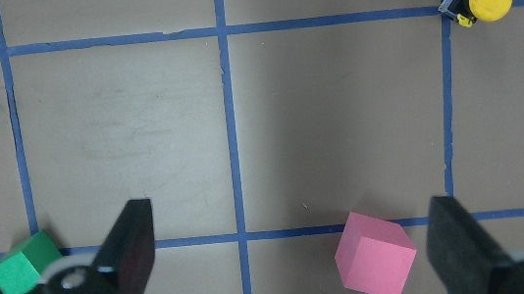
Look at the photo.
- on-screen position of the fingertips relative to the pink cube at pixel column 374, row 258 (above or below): above
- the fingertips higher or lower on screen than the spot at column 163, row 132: lower
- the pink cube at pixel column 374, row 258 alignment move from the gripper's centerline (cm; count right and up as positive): [10, -19]
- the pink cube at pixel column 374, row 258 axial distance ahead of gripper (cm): 28
